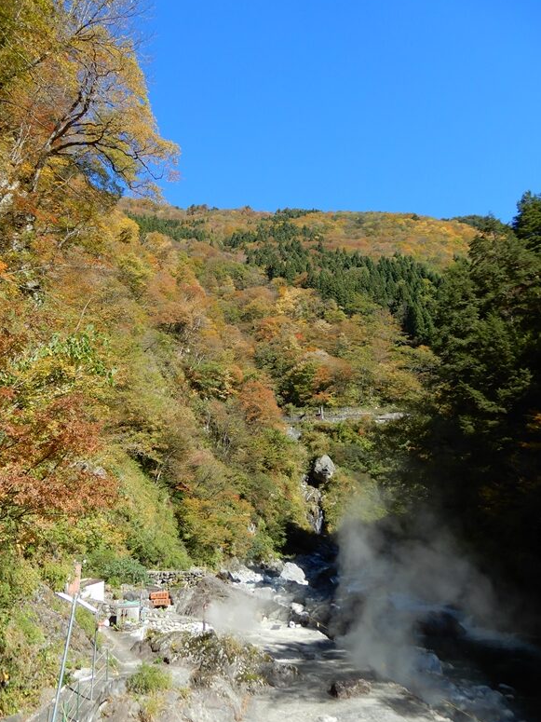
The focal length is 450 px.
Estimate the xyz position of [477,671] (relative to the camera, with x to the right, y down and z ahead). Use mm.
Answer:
(6412, 9626, 14241)

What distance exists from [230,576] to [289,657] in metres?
10.3

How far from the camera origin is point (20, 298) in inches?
391

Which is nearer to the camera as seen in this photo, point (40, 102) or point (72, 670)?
point (72, 670)

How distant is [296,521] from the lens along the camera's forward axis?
3584cm

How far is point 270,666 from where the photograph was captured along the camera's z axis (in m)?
13.3

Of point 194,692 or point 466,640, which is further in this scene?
point 466,640

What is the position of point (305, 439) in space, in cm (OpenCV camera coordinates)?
(342, 759, 4396)

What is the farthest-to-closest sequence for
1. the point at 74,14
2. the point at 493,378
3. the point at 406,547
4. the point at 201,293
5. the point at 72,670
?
1. the point at 201,293
2. the point at 406,547
3. the point at 493,378
4. the point at 74,14
5. the point at 72,670

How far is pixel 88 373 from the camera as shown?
6.85 m

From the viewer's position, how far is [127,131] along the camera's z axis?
520 inches

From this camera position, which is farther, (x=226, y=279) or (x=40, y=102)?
(x=226, y=279)

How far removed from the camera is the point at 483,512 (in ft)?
65.8

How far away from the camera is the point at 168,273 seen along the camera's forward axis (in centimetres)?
4581

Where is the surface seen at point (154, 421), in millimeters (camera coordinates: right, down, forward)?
(-5569, 2883, 21431)

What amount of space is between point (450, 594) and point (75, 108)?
2624 centimetres

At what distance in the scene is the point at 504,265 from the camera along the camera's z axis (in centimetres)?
2753

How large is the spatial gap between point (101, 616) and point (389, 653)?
9599 millimetres

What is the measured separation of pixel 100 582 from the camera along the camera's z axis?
47.1ft

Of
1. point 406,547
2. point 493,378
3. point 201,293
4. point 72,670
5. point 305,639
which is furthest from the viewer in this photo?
point 201,293

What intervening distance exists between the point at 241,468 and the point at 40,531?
28.0 m

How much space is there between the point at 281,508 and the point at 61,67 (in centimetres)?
3085

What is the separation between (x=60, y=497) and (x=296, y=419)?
140ft
